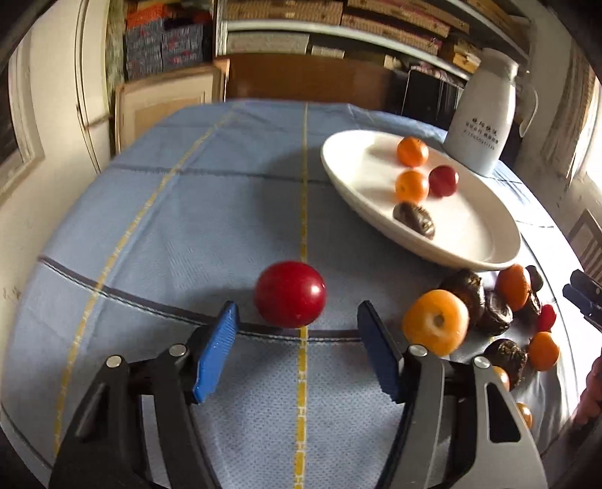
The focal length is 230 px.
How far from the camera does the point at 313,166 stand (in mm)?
267

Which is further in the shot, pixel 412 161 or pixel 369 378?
pixel 412 161

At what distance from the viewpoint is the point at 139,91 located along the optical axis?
76.6 cm

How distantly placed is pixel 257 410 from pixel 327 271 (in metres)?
0.10

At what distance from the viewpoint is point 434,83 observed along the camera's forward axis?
79.1 cm

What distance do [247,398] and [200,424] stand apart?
3.1 centimetres

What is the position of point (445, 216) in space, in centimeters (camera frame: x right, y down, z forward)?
(16.6, -3.5, 22.0)

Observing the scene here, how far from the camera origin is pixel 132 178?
22.3 cm

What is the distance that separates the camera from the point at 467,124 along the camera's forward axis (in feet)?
1.09

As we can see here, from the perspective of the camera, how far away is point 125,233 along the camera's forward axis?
0.17 metres

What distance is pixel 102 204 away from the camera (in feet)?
0.61

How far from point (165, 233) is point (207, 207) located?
4.7 centimetres

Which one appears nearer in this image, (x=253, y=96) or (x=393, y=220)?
(x=393, y=220)

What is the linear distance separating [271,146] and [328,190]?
122 mm

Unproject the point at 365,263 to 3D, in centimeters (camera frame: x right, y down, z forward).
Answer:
(5.3, 1.2, 17.4)

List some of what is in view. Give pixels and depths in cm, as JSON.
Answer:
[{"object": "white oval dish", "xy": [470, 247], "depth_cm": 18.8}, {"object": "red plum", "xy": [289, 294], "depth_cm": 11.1}, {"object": "blue checked tablecloth", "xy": [188, 226], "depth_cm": 18.2}]

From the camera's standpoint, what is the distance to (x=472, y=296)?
126 mm
